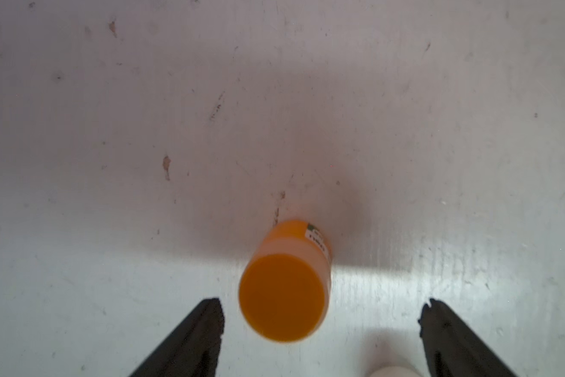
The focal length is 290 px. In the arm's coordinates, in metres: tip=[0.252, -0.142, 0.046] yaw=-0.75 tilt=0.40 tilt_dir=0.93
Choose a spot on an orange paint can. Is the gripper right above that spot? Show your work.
Orange paint can: at (285, 281)
Spot straight below the gripper: (321, 301)
Offset right in the image ≈ -0.013 m
Offset up in the image ≈ 0.007 m
Image right, in the arm's axes = (cos(yaw), sin(yaw)) = (cos(-0.75), sin(-0.75)) = (0.732, -0.682)
Image up, in the arm's axes = (-sin(yaw), cos(yaw)) = (0.682, 0.732)
Move = offset right * image right + offset up * image up = -0.013 * (0.732, -0.682) + 0.007 * (0.682, 0.732) = (-0.005, 0.014) m
New position = tip + move = (0.252, -0.142) + (-0.005, 0.014) = (0.247, -0.128) m
Length of the move = sqrt((-0.005)^2 + 0.014^2) = 0.015 m
Lined up (within 0.02 m)? 0.015 < 0.02, so yes
